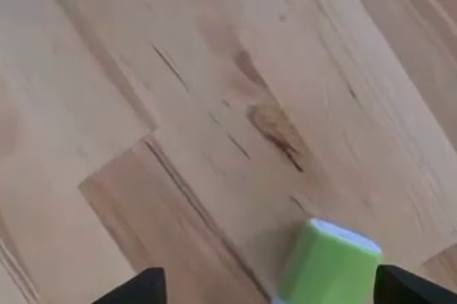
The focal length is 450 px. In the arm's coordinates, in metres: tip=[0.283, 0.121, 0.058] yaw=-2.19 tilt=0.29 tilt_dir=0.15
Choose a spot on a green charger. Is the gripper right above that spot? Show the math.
Green charger: at (325, 290)
Spot straight below the gripper: (297, 242)
Error right in the image ≈ 0.010 m
Error up in the image ≈ -0.015 m
Image right, in the arm's axes = (cos(yaw), sin(yaw)) = (cos(-2.19), sin(-2.19)) = (-0.580, -0.814)
Image up, in the arm's axes = (-sin(yaw), cos(yaw)) = (0.814, -0.580)
Move = error right × image right + error up × image up = 0.010 × (-0.580, -0.814) + (-0.015) × (0.814, -0.580) = (-0.018, 0.001) m
New position = tip + move = (0.283, 0.121) + (-0.018, 0.001) = (0.265, 0.122) m
Length of the move = √((-0.018)² + 0.001²) = 0.018 m
Lined up (within 0.02 m)? 0.018 < 0.02, so yes
